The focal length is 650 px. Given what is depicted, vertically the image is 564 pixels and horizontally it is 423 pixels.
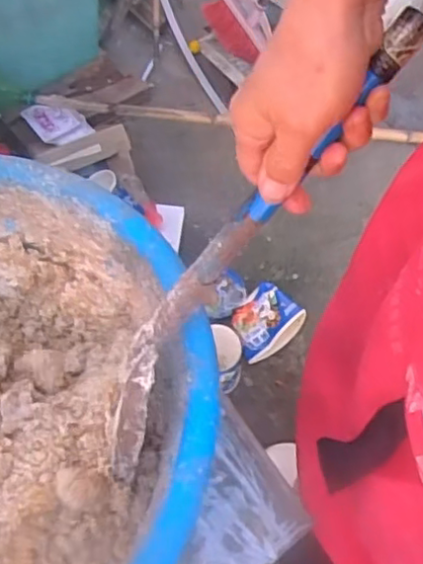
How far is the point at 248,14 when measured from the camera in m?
1.445

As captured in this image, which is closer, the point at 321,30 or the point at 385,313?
the point at 321,30

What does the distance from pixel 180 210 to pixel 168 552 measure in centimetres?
104.5

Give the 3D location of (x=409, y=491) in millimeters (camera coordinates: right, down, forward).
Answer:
(108, 112, 370)

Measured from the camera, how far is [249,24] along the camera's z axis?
4.755 feet

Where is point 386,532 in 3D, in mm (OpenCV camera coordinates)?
(101, 141, 394)

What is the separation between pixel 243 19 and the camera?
1449 mm

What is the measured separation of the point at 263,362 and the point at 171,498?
93.0 cm

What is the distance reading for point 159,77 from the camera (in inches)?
61.82

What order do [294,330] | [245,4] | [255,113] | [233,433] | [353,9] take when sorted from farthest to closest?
[245,4]
[294,330]
[233,433]
[255,113]
[353,9]

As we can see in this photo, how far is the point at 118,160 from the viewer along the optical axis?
1.372 meters

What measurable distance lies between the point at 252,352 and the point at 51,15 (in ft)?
2.679

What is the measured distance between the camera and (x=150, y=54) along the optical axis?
1.652 m

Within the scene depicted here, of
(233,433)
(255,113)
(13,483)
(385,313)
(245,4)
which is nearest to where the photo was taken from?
(255,113)

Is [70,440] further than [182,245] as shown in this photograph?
No

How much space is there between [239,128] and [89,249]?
0.206 m

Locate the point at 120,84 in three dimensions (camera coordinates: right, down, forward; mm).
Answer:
(-221, -475, 1521)

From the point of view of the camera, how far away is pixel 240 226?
38.4cm

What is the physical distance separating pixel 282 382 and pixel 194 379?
2.945 feet

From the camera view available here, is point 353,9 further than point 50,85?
No

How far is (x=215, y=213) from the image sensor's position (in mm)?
1462

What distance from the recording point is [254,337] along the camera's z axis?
1.290 metres

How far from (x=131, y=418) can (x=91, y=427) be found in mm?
64
